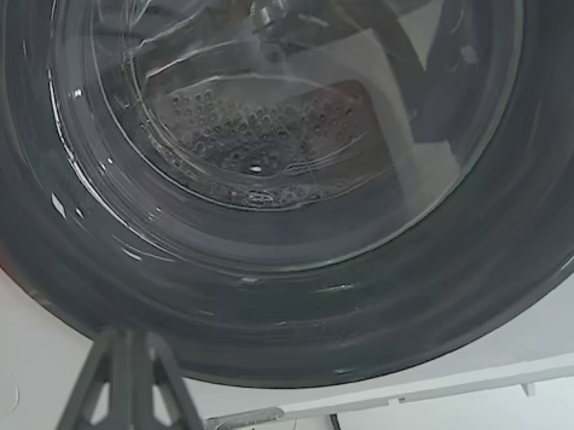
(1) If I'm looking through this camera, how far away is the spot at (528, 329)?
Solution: 43.5 centimetres
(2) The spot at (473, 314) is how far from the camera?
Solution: 39.7 centimetres
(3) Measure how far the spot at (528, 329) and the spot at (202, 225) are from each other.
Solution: 22.6 centimetres
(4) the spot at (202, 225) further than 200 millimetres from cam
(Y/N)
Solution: Y
